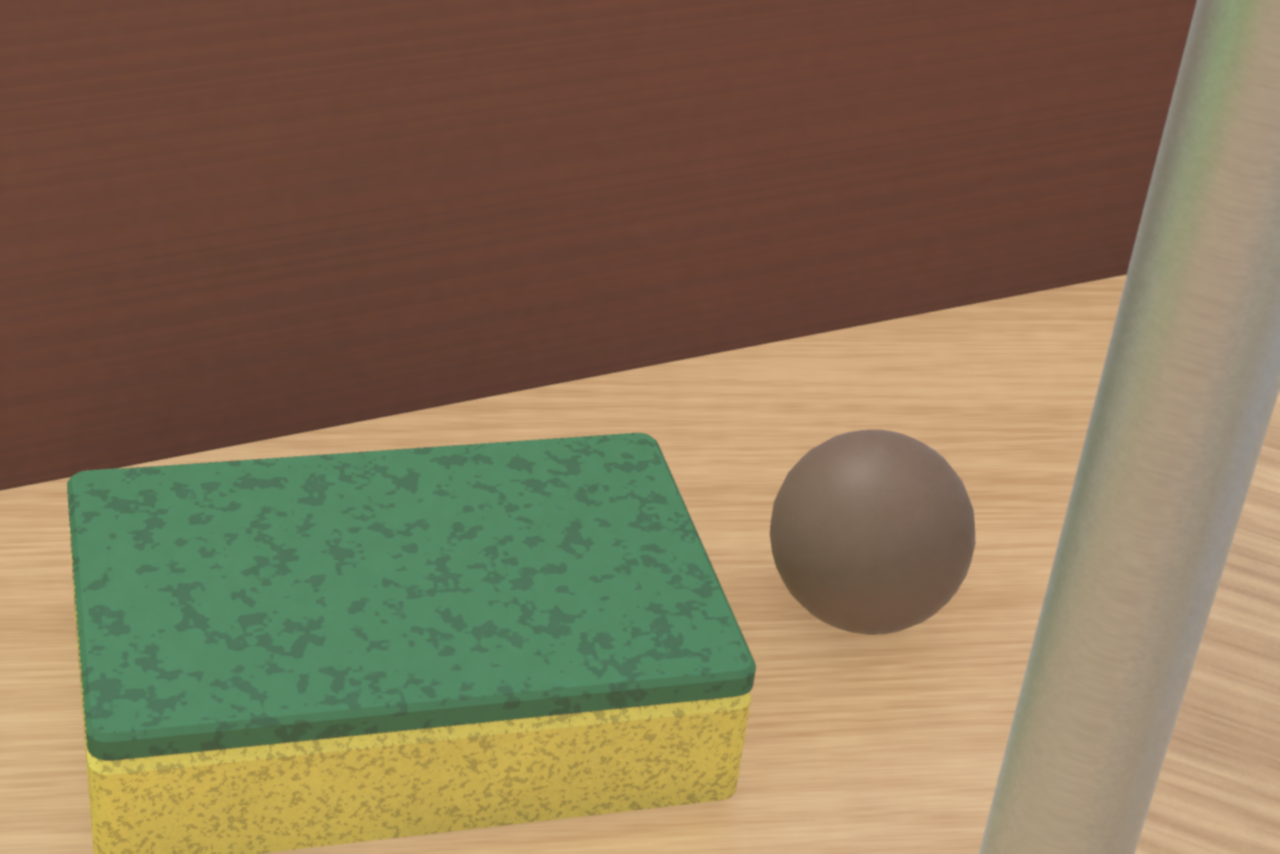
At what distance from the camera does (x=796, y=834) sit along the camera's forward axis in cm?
38.9

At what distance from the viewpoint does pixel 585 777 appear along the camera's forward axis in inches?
14.93

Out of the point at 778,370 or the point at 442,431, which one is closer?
the point at 442,431

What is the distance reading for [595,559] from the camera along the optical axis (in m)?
0.396

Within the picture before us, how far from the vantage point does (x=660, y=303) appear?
0.499 meters

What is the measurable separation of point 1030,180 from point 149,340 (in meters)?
0.214

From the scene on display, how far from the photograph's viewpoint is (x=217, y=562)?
385mm

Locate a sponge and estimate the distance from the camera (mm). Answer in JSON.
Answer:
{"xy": [397, 645], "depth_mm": 372}

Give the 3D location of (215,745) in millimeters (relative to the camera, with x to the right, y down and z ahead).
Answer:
(-68, 51, 354)

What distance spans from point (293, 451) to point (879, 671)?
13.3 centimetres

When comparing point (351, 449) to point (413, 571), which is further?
point (351, 449)

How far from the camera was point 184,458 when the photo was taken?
462mm

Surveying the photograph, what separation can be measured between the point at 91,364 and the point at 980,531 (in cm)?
18.6

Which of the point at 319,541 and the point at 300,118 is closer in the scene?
the point at 319,541

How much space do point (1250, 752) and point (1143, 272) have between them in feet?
0.665

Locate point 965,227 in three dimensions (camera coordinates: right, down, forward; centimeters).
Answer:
(7.8, -4.8, 52.9)

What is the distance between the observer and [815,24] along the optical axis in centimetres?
47.5

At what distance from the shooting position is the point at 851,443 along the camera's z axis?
0.422 meters
